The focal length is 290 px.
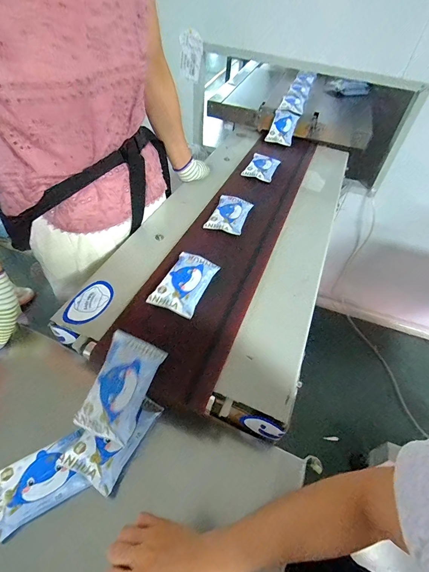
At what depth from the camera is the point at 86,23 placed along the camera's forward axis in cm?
40.4

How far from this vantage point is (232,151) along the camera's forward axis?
3.163ft

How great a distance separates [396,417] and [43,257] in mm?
1500

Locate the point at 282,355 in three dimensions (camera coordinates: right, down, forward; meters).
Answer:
(0.114, 0.117, 0.492)

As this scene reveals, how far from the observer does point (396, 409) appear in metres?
1.330

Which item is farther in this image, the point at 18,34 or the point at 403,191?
the point at 403,191

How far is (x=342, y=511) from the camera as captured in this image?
0.350 meters

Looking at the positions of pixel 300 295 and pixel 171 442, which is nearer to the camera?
pixel 171 442

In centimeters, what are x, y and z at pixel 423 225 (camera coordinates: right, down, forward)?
(97.0, -28.1, 136.2)

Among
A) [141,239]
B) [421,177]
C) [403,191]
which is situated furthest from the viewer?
[403,191]

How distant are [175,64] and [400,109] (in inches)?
31.08

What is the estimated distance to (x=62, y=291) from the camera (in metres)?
0.687

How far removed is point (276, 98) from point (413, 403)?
5.073 feet

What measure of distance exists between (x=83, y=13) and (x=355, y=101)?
3.593 ft

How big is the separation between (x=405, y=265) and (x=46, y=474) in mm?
1538

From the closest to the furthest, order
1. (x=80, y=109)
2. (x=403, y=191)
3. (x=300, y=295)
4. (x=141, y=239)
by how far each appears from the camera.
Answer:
(x=80, y=109) → (x=300, y=295) → (x=141, y=239) → (x=403, y=191)

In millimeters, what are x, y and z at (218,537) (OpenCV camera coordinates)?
(5, 314, 366)

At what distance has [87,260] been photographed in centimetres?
62.7

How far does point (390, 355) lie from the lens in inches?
59.35

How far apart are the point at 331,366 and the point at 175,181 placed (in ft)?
3.729

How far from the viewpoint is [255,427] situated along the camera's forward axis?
47.0 cm

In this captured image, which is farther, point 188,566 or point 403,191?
point 403,191

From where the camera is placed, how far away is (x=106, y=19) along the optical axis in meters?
0.421
